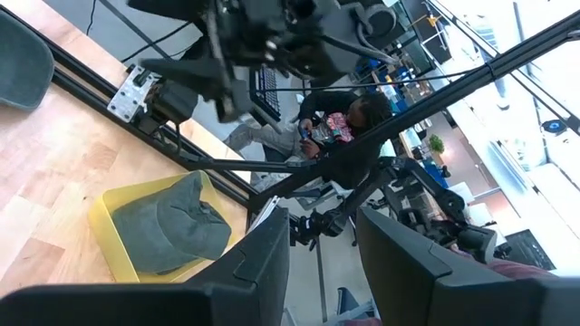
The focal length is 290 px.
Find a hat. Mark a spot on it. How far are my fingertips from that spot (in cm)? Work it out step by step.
Where the fingertips would meet: at (319, 217), depth: about 11.0 cm
Hat: at (174, 231), depth: about 53.7 cm
Forward = object depth - fingertip depth = 53.7 - 11.0 = 42.7 cm
Right of the fingertips: about -22.7 cm
Down from the fingertips: about 10.1 cm
Straight-line distance = sqrt(forward^2 + right^2 + down^2) = sqrt(42.7^2 + (-22.7)^2 + 10.1^2) = 49.4 cm
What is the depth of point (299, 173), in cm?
77.2
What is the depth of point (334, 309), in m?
2.559
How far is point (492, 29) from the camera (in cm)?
407.0
